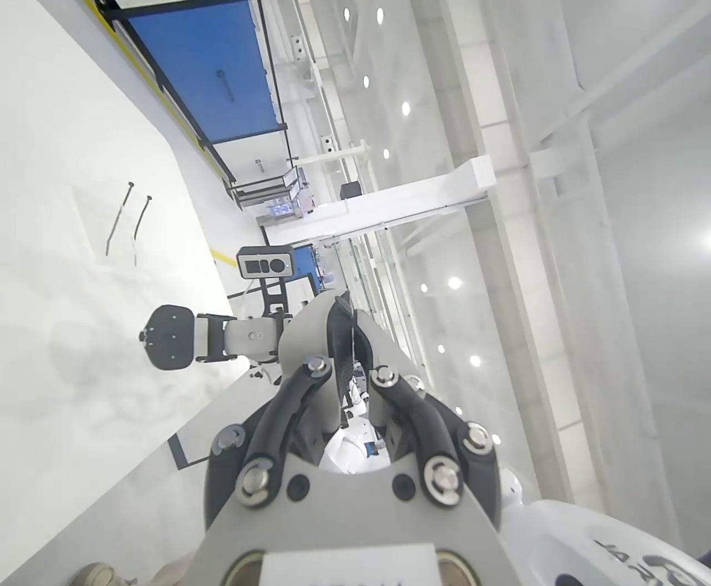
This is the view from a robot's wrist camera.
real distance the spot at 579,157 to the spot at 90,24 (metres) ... 3.6
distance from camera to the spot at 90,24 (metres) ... 1.2
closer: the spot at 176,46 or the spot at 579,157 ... spot at 176,46
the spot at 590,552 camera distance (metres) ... 0.2
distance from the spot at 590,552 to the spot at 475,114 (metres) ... 3.6
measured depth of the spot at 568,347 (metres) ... 2.9
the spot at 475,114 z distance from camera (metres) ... 2.8
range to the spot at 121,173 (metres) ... 0.4
